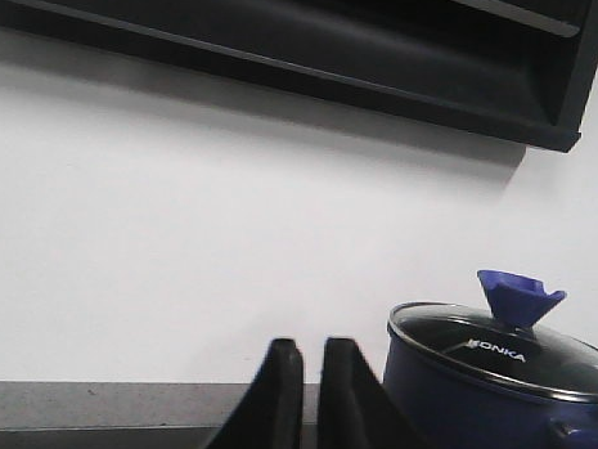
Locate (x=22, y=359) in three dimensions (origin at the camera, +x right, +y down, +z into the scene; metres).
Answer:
(-0.246, 0.120, 0.580)

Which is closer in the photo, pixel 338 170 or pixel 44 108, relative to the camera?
pixel 44 108

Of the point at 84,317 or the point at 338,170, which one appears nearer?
the point at 84,317

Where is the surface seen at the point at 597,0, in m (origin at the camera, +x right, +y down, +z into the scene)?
(0.303, -0.227, 0.635)

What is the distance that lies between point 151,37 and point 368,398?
453 mm

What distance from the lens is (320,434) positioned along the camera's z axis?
0.338 ft

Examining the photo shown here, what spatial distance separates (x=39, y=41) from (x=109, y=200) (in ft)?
0.471

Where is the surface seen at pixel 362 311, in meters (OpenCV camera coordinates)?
(0.069, 0.096, 0.695)

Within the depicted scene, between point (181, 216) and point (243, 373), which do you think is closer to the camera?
point (181, 216)

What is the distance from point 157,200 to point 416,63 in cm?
27.9

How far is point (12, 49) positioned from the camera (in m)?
0.518

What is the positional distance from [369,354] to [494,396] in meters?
0.339

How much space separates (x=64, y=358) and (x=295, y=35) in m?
0.359

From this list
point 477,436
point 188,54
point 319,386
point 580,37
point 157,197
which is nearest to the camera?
point 319,386

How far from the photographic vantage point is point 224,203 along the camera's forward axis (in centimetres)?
61.2

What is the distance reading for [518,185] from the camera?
735mm

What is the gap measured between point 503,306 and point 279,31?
298mm

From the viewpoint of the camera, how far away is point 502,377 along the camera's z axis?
38.0 cm

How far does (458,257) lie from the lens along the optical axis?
72.6 centimetres

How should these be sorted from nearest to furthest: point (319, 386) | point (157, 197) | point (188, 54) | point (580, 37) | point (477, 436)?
point (319, 386)
point (477, 436)
point (188, 54)
point (157, 197)
point (580, 37)

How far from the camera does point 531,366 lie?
398 mm

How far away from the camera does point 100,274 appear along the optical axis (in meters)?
0.586

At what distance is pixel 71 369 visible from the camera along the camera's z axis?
1.960ft
